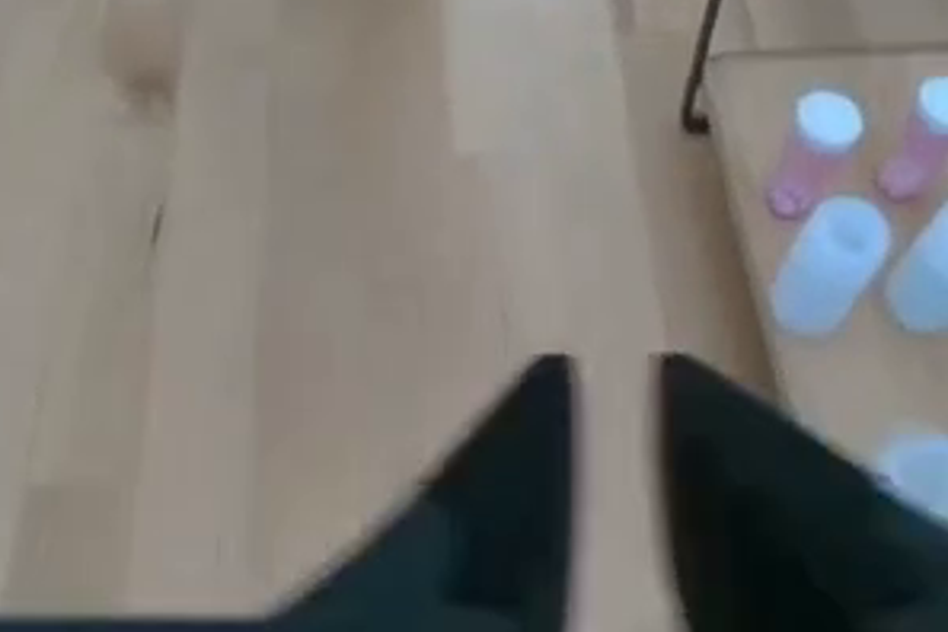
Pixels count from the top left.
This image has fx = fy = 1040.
### Which image direction, right or left, takes a centred tool toward the pink bottle seen at 943,126?
right

### Discarding the one that sits higher in the picture, which of the pink bottle seen at 943,126 or the white-topped bottle seen at 834,256 is kept?
the white-topped bottle

### Viewed upside down, would the pink bottle seen at 943,126 look lower in the photo than the white-topped bottle seen at 834,256?
yes

